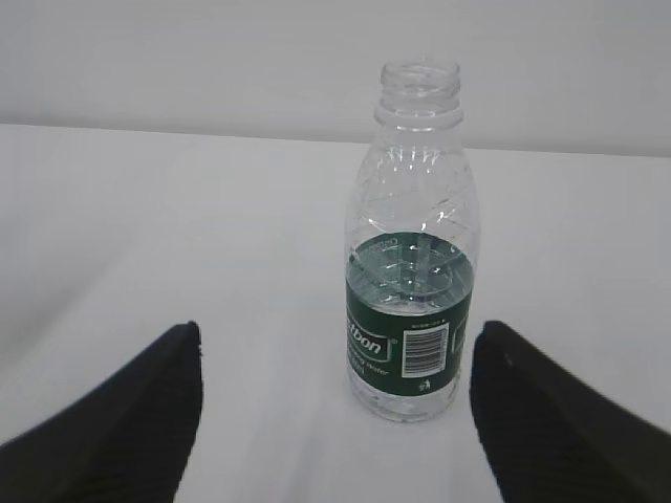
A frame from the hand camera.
- depth from camera for the spot at pixel 304,399
[cm]
= 27.7
- Estimate how far from the lens the spot at pixel 564,242 is. [cm]
= 38.4
- distance camera the bottle @ 410,262
[cm]
= 20.6
- The spot at pixel 326,42 vs the spot at pixel 301,215, which is nearer the lens?
= spot at pixel 301,215
- camera distance: the spot at pixel 217,122 less than the spot at pixel 9,468? Yes or no?
= No
- The spot at pixel 419,462: more than 20 centimetres from the lens or not? Yes or no?
= Yes
